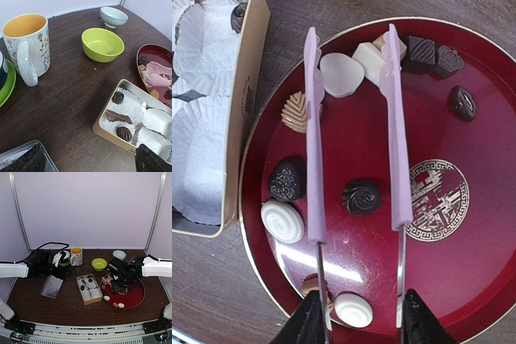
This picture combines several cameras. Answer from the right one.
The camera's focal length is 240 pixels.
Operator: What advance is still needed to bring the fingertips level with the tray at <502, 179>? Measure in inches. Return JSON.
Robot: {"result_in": 4.9}
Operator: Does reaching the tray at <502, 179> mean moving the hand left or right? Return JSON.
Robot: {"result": "right"}
